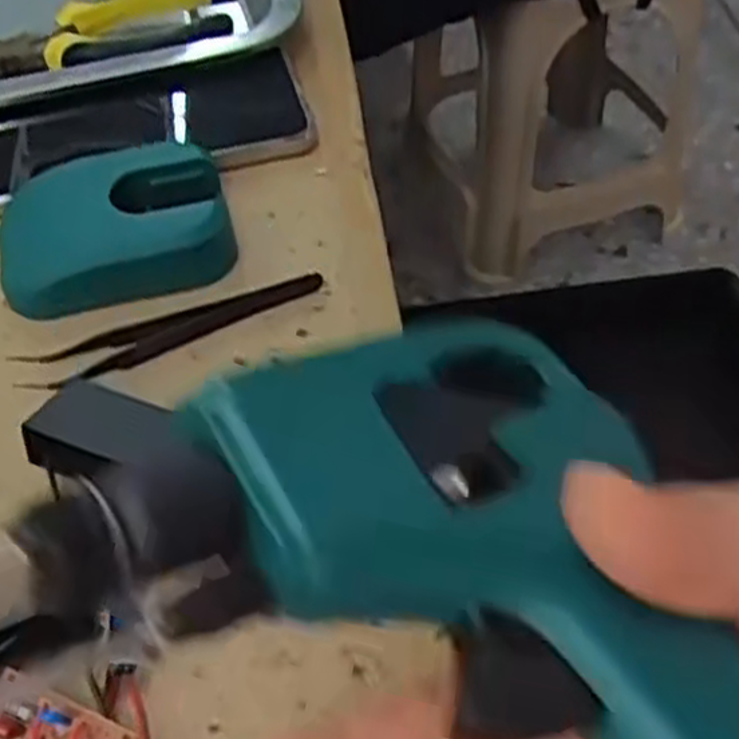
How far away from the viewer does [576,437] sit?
209mm

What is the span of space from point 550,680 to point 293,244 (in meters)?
0.260

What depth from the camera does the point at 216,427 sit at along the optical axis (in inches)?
7.02

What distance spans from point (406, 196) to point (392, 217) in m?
0.038

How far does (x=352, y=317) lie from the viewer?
15.15 inches

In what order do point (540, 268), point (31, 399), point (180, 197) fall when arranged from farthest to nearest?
point (540, 268), point (180, 197), point (31, 399)

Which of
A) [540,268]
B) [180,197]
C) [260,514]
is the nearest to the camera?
[260,514]

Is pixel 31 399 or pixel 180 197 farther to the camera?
pixel 180 197

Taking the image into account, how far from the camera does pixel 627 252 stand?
157.4 cm

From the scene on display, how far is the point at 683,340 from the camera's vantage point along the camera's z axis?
1.312 metres

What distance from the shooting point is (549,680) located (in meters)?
0.182

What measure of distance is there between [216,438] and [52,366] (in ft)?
0.664

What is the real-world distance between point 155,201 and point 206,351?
0.256 ft

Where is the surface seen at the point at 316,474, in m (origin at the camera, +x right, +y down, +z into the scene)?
(-0.010, 0.019, 0.181)

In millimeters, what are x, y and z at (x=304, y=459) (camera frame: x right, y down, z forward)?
(-12, 16, 181)

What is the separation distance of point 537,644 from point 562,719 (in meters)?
0.014

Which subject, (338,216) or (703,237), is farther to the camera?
(703,237)

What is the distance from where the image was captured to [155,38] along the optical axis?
1.588ft

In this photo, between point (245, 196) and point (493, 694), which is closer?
point (493, 694)

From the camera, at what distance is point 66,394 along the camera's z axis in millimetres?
335

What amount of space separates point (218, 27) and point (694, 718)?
1.391 ft

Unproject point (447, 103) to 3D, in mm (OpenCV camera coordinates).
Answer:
(130, -443, 1683)

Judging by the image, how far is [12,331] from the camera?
37.8cm
